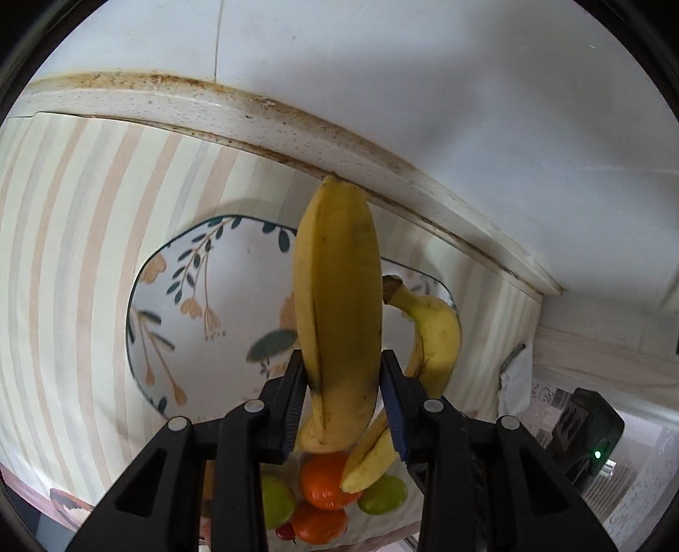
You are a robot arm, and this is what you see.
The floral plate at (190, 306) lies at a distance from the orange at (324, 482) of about 0.175 metres.
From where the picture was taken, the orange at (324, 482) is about 0.174 metres away.
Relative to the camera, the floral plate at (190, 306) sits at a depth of 0.149 metres.
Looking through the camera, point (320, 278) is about 0.082 metres away.
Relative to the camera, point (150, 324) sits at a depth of 0.130 metres.
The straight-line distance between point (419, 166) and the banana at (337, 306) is 0.133 metres.
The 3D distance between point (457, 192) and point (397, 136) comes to 0.077 metres.
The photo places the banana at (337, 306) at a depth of 0.085 metres.
